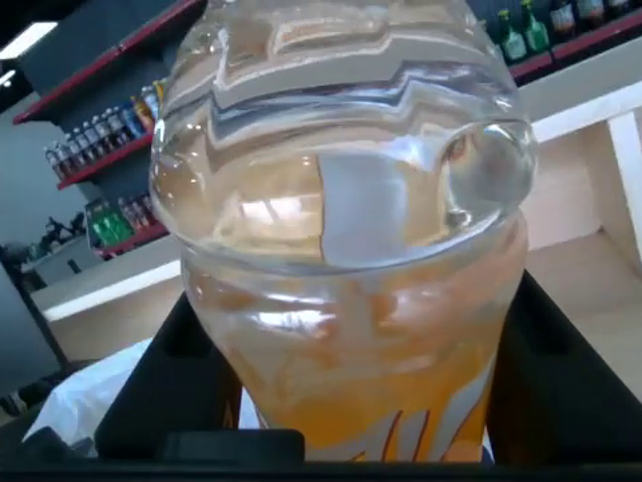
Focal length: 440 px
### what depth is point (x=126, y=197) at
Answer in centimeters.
approximately 207.2 cm

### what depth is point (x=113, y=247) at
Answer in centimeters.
approximately 210.6 cm

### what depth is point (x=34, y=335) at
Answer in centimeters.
approximately 62.5 cm

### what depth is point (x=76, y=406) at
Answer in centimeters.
approximately 43.6 cm

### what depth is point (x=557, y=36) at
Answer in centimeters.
approximately 142.7 cm

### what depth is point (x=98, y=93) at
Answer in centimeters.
approximately 193.8 cm

